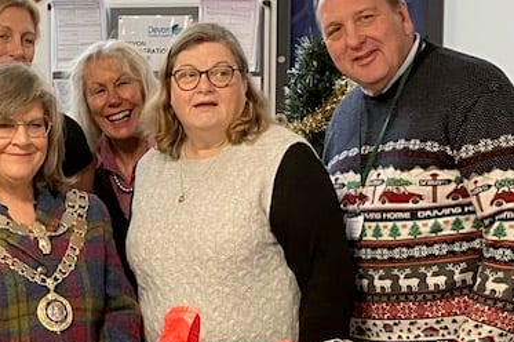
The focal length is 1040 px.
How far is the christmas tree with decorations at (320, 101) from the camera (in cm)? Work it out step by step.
Edges: (312, 33), (320, 154)
Real span: about 32.1 cm
Span in the image = sqrt((320 - 312)^2 + (154 - 33)^2) = 121 px
Distance = focal length * real span / span in the image = 1040 * 32.1 / 121 = 275.9 cm
